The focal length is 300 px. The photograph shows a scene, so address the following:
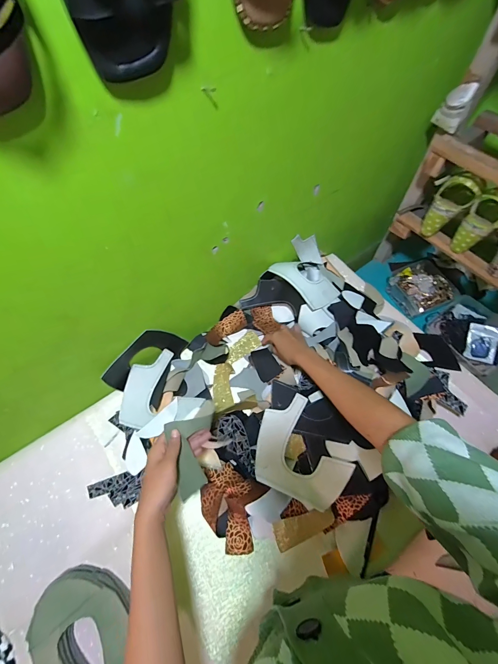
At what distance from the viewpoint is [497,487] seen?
256 millimetres

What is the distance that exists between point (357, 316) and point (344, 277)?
0.590 ft

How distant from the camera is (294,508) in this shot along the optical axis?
0.58 m

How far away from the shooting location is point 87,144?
12.01 inches

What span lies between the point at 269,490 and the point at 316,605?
0.28m

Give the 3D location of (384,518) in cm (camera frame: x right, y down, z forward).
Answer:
(25.8, 35.5, 57.2)

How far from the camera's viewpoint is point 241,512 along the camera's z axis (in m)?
0.56

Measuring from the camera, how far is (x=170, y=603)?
35.5 cm

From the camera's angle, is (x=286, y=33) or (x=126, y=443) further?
(x=126, y=443)

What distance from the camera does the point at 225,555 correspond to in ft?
1.80

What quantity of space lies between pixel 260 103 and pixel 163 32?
16.3cm

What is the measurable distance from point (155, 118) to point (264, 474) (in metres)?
0.58

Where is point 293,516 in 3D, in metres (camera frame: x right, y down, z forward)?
(0.085, 0.352, 0.573)

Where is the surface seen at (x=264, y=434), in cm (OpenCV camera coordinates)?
(3.0, 20.4, 59.5)

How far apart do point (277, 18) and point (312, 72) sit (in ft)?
0.37

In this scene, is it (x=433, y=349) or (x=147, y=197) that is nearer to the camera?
(x=147, y=197)

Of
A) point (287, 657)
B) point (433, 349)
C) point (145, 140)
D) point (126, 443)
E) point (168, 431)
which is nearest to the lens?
point (287, 657)

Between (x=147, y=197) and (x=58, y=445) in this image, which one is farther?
(x=58, y=445)

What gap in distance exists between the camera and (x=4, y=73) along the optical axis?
0.731 feet

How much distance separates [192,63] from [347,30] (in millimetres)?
239

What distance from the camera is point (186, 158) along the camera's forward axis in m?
0.39

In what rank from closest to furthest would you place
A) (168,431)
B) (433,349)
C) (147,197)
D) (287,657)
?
(287,657)
(147,197)
(168,431)
(433,349)

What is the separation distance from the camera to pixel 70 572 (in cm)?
52.1
